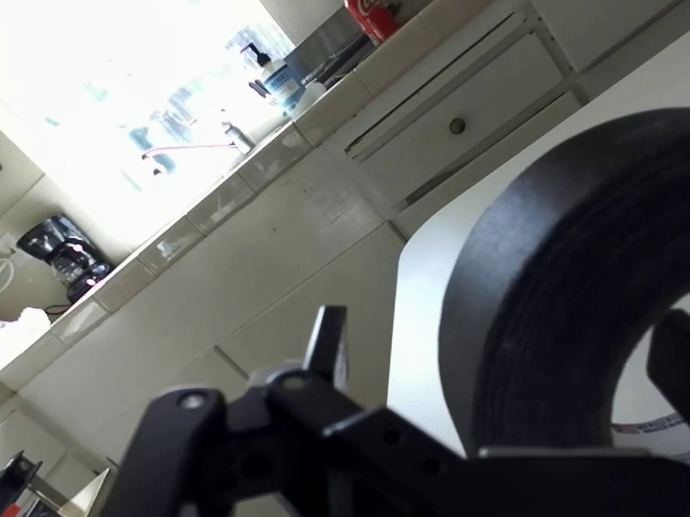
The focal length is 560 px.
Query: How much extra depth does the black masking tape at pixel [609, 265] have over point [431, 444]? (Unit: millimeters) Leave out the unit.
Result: 40
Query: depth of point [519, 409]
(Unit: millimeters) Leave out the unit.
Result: 133
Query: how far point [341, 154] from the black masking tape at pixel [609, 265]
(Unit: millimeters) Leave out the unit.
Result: 1019
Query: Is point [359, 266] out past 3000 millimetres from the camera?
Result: No
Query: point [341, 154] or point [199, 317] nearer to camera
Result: point [341, 154]
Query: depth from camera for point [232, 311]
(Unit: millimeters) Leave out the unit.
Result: 1291
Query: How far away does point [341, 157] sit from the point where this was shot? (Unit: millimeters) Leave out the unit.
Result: 1127
